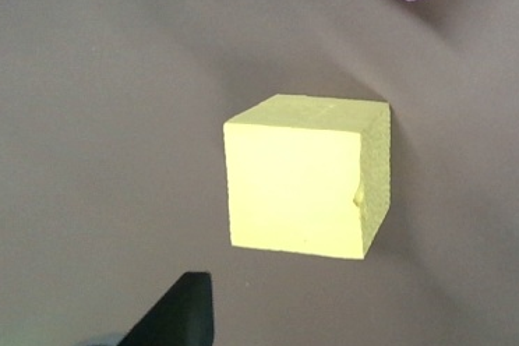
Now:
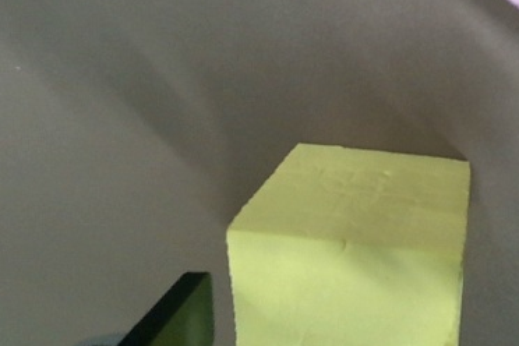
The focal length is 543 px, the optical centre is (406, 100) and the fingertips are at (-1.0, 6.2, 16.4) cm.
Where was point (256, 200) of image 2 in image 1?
[243, 114]
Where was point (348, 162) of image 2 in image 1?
[307, 101]
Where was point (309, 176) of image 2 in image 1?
[279, 106]
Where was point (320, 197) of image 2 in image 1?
[283, 114]
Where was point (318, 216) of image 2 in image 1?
[280, 120]
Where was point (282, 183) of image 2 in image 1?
[261, 108]
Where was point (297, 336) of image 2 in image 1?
[266, 195]
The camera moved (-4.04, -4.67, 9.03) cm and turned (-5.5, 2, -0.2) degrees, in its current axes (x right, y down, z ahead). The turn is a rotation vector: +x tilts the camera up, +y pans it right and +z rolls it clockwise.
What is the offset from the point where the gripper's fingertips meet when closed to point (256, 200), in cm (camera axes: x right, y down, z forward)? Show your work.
Match in image 1: (243, 114)
Lens distortion: small
With the camera's turn undone = (243, 114) rotated by (5.5, -2, 0.2) degrees = (222, 61)
Shift in y = 61 - 200 = -139 px
Pixels from centre = 61 - 100 = -39 px
Depth = (focal length × move down - pixels from centre × move ahead) / shift = (543 × (-4.67) - (-39) × 9.03) / (-139) = (-2535.81 - (-352.17)) / (-139) = -2183.64 / (-139) = 15.7 cm
Right of the camera = (x - centre x) × depth / focal length = (256 - 406) × 15.7 / 543 = -4.3 cm
Down from the camera = (y - centre y) × depth / focal length = (200 - 100) × 15.7 / 543 = 2.9 cm
Offset = (right, down, depth) - fingertips = (-4.3, 2.9, 15.7) - (-1.0, 6.2, 16.4) = (-3.3, -3.3, -0.7) cm
Between the fingers? no
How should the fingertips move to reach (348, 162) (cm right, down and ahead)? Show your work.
Match in image 1: (307, 101)
Lens distortion: small
With the camera's turn undone = (307, 101) rotated by (5.5, -2, 0.2) degrees = (287, 48)
Shift in y = 48 - 162 = -114 px
Pixels from centre = 48 - 100 = -52 px
Depth = (focal length × move down - pixels from centre × move ahead) / shift = (543 × (-4.67) - (-52) × 9.03) / (-114) = (-2535.81 - (-469.56)) / (-114) = -2066.25 / (-114) = 18.1 cm
Right of the camera = (x - centre x) × depth / focal length = (348 - 406) × 18.1 / 543 = -1.9 cm
Down from the camera = (y - centre y) × depth / focal length = (162 - 100) × 18.1 / 543 = 2.1 cm
Offset = (right, down, depth) - fingertips = (-1.9, 2.1, 18.1) - (-1.0, 6.2, 16.4) = (-0.9, -4.1, 1.7) cm
Between the fingers? no
